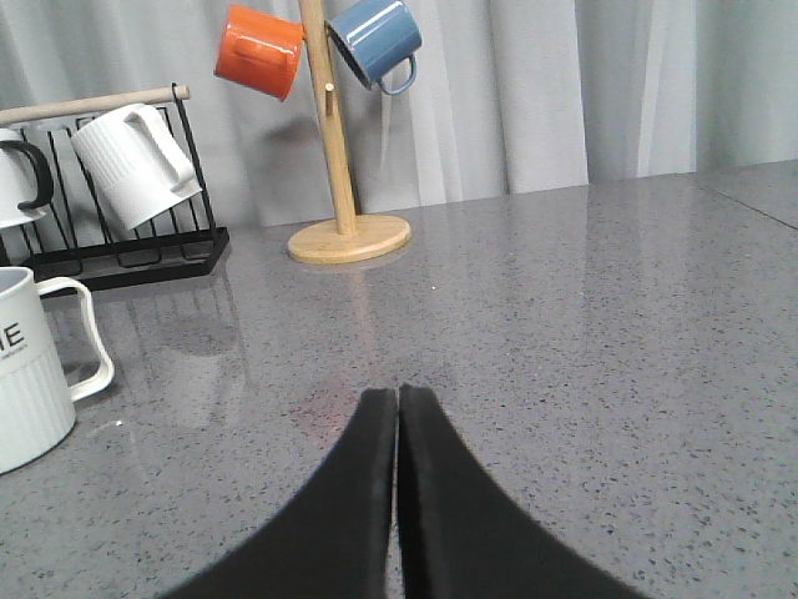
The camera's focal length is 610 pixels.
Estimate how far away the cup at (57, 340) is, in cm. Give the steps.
True size: about 9.9 cm
Endpoints: (57, 277), (57, 444)
Size in pixels = 444 - 277 = 167 px
Depth = focal length * true size / size in pixels = 610 * 9.9 / 167 = 36.2 cm
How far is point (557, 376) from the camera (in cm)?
35.6
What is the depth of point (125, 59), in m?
0.695
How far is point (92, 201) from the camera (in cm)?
69.8
